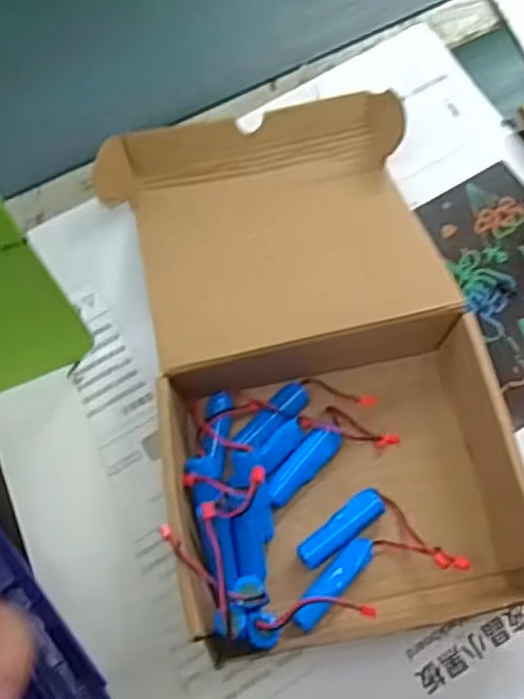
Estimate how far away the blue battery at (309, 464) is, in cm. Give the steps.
Edge pixels: (338, 433), (271, 504)
True size ≈ 5.3 cm
Size in pixels = √((338 - 271)² + (504 - 433)²) = 98 px
Focal length ≈ 710 px
Distance from the camera = focal length · true size / size in pixels = 710 · 5.3 / 98 = 38.4 cm
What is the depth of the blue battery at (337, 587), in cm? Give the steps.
Edge pixels: (370, 539), (296, 625)
True size ≈ 5.8 cm
Size in pixels = √((370 - 296)² + (625 - 539)²) = 113 px
Distance from the camera = focal length · true size / size in pixels = 710 · 5.8 / 113 = 36.4 cm
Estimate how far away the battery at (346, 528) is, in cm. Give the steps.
Edge pixels: (300, 561), (381, 495)
True size ≈ 5.5 cm
Size in pixels = √((381 - 300)² + (561 - 495)²) = 104 px
Distance from the camera = focal length · true size / size in pixels = 710 · 5.5 / 104 = 37.5 cm
